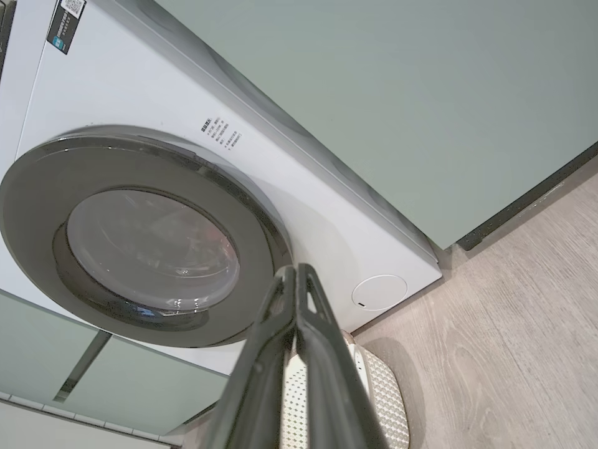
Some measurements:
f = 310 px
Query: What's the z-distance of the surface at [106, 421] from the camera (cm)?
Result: 103.5cm
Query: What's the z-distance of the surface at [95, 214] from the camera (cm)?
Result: 49.0cm
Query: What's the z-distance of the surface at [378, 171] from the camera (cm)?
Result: 44.8cm
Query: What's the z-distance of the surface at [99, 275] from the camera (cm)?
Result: 57.6cm
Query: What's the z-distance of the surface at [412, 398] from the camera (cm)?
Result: 53.9cm
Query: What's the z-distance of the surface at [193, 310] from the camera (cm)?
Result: 63.5cm
